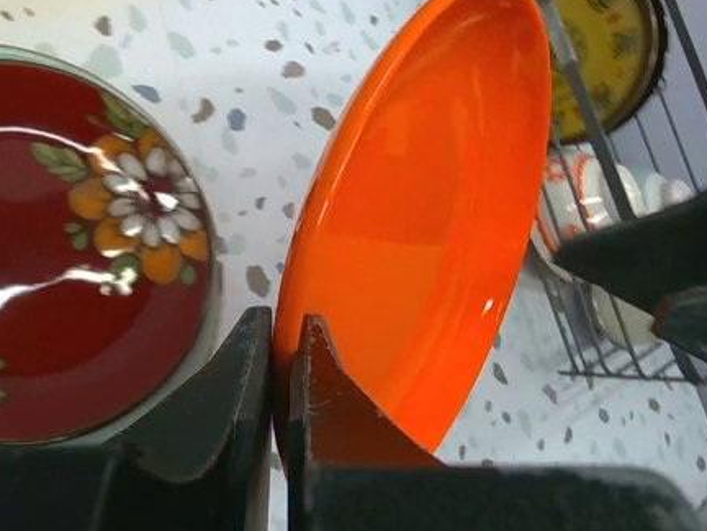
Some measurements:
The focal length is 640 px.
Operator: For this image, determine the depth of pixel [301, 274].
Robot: 4.9 in
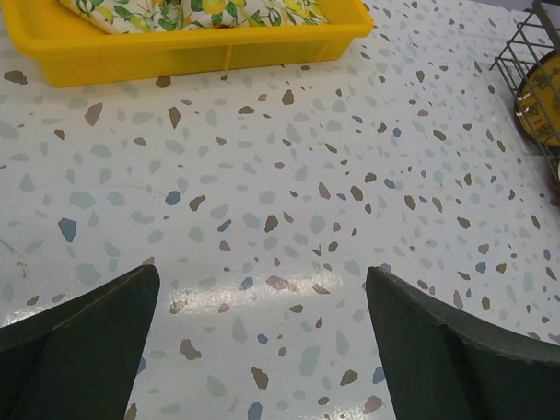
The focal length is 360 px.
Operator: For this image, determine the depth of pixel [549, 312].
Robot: 16.6 in
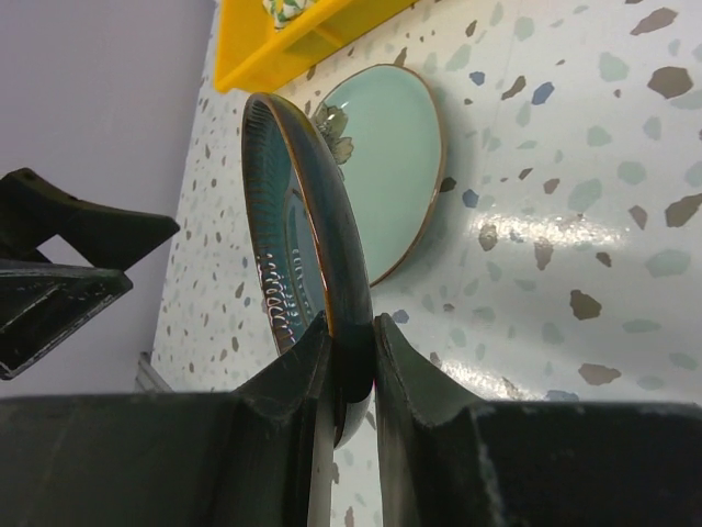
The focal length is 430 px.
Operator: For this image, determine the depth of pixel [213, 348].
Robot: 22.9 in
